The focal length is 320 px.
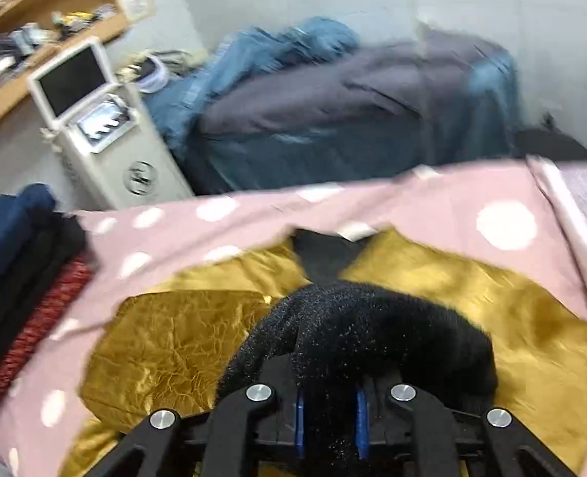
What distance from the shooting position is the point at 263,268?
0.366 m

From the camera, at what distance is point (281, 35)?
1481 millimetres

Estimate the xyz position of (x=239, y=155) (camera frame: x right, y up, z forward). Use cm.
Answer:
(-23.1, 35.1, 129.9)

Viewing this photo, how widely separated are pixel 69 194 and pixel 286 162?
109.6 centimetres

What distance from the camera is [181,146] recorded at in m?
1.416

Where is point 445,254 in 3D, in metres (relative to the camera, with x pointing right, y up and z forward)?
(0.146, -0.014, 0.279)

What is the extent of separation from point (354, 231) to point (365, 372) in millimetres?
322

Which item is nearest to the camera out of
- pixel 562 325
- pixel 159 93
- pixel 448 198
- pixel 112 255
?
pixel 562 325

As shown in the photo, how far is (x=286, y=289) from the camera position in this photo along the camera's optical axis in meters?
0.335

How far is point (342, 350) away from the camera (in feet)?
0.276

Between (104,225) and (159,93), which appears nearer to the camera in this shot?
(104,225)

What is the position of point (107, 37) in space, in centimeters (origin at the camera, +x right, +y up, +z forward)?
(-92.7, 96.6, 109.8)

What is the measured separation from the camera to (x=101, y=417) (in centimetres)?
23.8

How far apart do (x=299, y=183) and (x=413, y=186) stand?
0.733 metres

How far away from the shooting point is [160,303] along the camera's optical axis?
31.0 centimetres

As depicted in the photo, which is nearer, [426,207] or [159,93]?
[426,207]

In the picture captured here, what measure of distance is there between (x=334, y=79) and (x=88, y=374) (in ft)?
2.830

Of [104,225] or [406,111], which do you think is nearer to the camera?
[406,111]

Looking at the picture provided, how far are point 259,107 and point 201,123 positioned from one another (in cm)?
43.2

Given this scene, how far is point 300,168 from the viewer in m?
1.057

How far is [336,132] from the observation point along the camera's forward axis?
0.831m

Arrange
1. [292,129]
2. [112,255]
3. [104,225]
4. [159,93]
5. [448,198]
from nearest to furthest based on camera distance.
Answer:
[448,198], [112,255], [104,225], [292,129], [159,93]

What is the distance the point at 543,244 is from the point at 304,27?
1493mm
